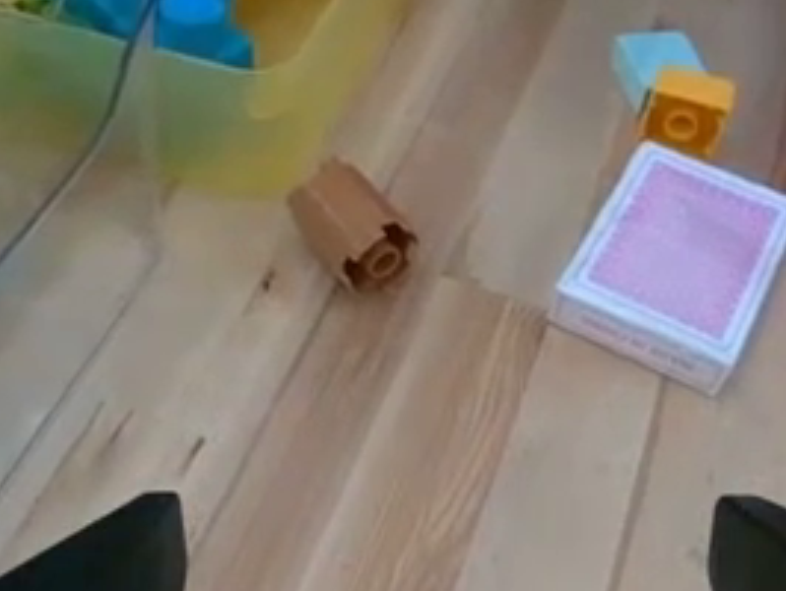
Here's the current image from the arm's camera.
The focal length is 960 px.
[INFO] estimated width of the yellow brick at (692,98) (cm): 3.3
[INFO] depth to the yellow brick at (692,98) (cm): 38.0
